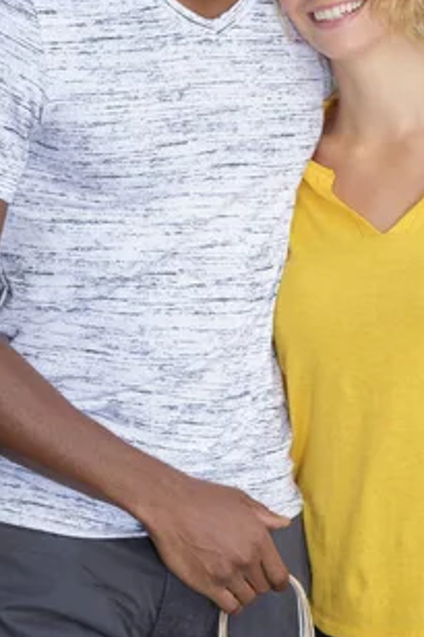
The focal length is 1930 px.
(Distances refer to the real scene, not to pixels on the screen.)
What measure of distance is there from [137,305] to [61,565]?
0.28 m

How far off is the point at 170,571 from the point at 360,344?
363mm

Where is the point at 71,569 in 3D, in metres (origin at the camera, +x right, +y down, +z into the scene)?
(-0.14, 0.26, 2.01)

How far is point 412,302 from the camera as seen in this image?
220 centimetres

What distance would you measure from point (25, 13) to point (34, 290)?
0.95 feet

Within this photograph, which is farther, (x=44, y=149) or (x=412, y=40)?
(x=412, y=40)

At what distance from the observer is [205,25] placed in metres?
2.08

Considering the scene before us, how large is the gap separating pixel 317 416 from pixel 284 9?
0.47 m

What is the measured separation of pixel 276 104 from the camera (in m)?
2.14

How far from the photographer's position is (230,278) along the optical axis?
6.74 feet

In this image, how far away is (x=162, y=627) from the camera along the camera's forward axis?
207 centimetres

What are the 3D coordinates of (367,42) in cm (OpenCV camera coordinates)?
(18, -33, 228)

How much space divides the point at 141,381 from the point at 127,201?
0.19m

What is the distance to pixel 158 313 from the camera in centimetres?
201

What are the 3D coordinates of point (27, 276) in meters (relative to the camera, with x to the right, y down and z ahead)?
(-0.19, -0.04, 2.02)

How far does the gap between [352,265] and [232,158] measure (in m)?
0.24

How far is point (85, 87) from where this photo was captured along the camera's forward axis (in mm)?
1961

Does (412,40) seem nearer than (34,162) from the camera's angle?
No

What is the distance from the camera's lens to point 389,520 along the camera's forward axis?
2248mm

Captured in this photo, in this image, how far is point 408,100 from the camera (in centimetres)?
235

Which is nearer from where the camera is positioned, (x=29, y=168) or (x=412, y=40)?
(x=29, y=168)
